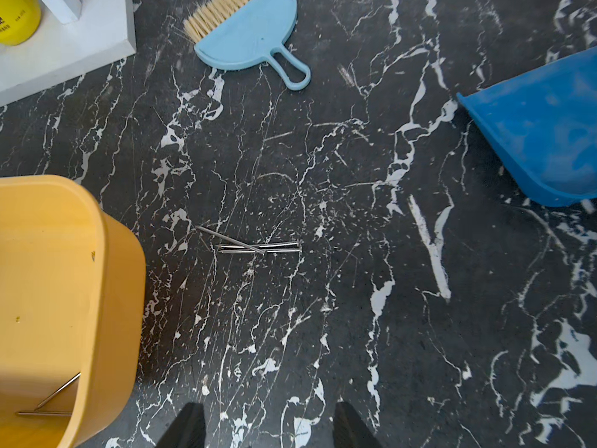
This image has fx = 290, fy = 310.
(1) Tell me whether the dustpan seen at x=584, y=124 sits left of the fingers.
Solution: No
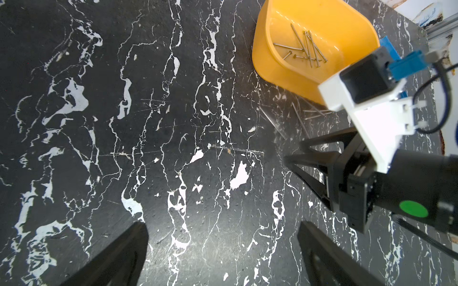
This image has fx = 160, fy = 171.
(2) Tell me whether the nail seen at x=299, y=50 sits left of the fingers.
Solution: No
